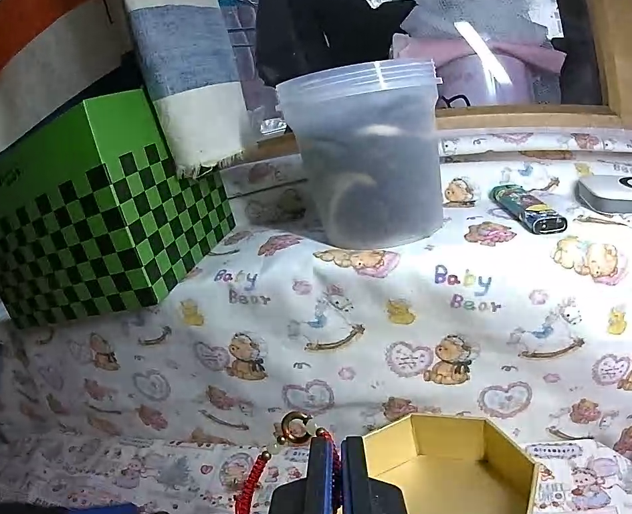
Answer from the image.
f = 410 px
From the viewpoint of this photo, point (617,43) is 0.257 metres away.
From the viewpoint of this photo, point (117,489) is 0.270 metres away.
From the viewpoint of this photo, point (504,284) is 0.199 metres away.
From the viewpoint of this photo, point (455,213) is 0.263 metres away.
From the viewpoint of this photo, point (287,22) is 0.466 metres away.
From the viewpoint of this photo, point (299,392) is 0.264 metres away.
